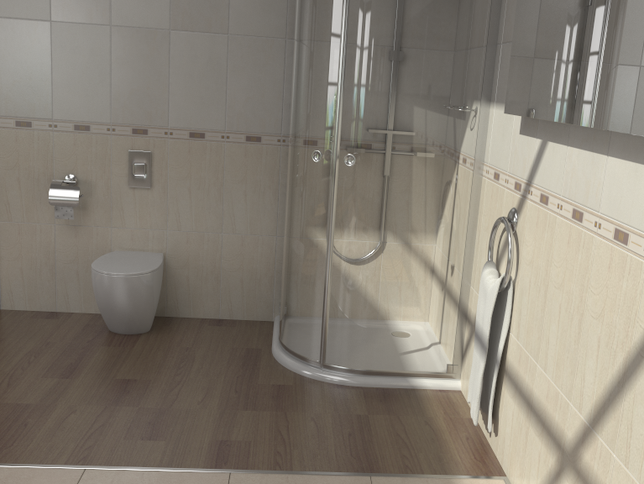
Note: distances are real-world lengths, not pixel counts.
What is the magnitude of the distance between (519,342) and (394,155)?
1.03m

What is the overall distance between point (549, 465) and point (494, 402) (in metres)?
0.63

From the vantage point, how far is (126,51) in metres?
3.97

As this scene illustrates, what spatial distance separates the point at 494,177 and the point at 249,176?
1519 mm

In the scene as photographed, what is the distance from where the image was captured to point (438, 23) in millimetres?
3143

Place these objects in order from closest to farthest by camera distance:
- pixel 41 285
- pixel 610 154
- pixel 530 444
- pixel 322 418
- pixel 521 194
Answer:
pixel 610 154, pixel 530 444, pixel 521 194, pixel 322 418, pixel 41 285

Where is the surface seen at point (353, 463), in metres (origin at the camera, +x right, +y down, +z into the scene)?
(0.12, 0.82, 2.74)

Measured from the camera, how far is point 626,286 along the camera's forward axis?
6.01ft

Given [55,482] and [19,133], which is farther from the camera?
[19,133]

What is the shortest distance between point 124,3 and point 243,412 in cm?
221

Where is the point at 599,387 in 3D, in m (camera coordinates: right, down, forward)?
(0.74, 0.39, 1.95)

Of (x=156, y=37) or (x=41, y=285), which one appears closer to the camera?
(x=156, y=37)

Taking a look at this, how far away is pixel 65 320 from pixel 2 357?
0.58m

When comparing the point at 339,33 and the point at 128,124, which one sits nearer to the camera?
the point at 339,33

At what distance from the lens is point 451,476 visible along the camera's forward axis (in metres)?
2.68

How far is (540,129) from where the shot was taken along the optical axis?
255cm

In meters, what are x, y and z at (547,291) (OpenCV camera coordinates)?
(0.73, 0.16, 2.39)

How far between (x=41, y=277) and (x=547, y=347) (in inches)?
116

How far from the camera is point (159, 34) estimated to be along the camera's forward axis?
3.95 m

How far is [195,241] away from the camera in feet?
13.7

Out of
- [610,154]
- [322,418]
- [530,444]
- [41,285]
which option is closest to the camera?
[610,154]

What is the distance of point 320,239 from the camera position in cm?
343

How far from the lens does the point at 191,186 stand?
4127mm
